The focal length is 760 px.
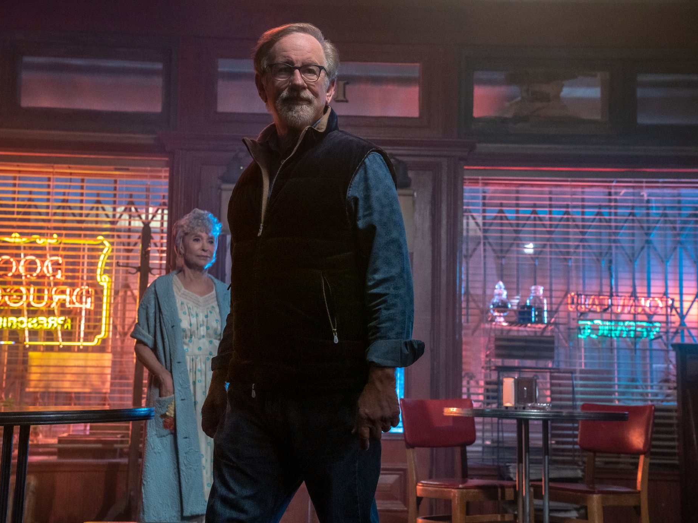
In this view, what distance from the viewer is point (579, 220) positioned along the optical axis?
5.38m

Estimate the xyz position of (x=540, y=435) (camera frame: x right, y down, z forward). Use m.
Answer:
(1.31, 1.20, 5.21)

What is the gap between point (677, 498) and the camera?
498cm

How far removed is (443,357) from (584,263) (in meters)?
1.25

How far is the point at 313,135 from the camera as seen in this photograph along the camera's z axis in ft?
5.70

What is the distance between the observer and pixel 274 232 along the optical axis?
1.68 metres

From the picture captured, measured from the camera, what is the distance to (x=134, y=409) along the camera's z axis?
221 centimetres

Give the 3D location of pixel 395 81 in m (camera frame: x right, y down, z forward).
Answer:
(0.32, -1.24, 5.23)

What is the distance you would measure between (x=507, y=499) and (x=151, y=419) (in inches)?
74.6

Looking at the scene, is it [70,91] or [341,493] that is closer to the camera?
[341,493]

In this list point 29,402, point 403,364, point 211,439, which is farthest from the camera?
point 29,402

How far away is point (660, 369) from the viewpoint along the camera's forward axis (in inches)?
207

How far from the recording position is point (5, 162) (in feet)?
16.7

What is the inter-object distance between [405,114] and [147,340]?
2.43 m

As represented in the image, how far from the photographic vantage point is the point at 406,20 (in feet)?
17.1

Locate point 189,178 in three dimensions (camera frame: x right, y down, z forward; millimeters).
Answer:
(-1054, -547, 4986)

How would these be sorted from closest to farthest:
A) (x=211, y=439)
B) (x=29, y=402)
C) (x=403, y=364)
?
1. (x=403, y=364)
2. (x=211, y=439)
3. (x=29, y=402)

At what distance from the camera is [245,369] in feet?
5.48

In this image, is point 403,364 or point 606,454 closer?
point 403,364

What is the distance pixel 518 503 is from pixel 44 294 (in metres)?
3.31

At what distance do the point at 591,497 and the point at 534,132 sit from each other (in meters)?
2.46

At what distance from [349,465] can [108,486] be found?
3.79m

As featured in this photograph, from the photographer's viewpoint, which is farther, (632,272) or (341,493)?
(632,272)
